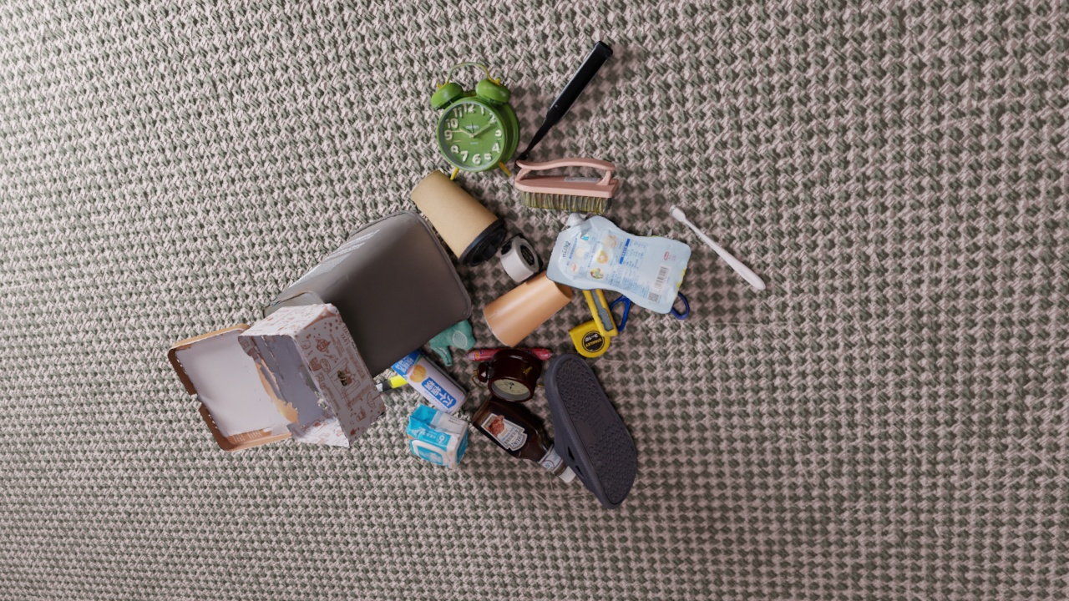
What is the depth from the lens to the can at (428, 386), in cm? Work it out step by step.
Edge pixels: (403, 357), (461, 407)
Actual span across the view ≈ 12.7 cm
Span in the image = √((461 - 403)² + (407 - 357)²) = 77 px
Focal length ≈ 770 px
Depth = focal length · actual span / span in the image = 770 · 12.7 / 77 = 127.0 cm
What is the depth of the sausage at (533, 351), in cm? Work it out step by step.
Edge pixels: (466, 355), (552, 353)
Actual span across the view ≈ 13.9 cm
Span in the image = √((552 - 466)² + (355 - 353)²) = 86 px
Depth = focal length · actual span / span in the image = 770 · 13.9 / 86 = 124.5 cm
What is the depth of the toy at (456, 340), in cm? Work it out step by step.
Edge pixels: (434, 351), (470, 322)
Actual span across the view ≈ 7.6 cm
Span in the image = √((470 - 434)² + (351 - 322)²) = 46 px
Depth = focal length · actual span / span in the image = 770 · 7.6 / 46 = 127.2 cm
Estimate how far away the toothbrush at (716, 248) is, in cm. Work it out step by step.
Edge pixels: (670, 207), (764, 289)
Actual span across the view ≈ 17.7 cm
Span in the image = √((764 - 670)² + (289 - 207)²) = 125 px
Depth = focal length · actual span / span in the image = 770 · 17.7 / 125 = 109.0 cm
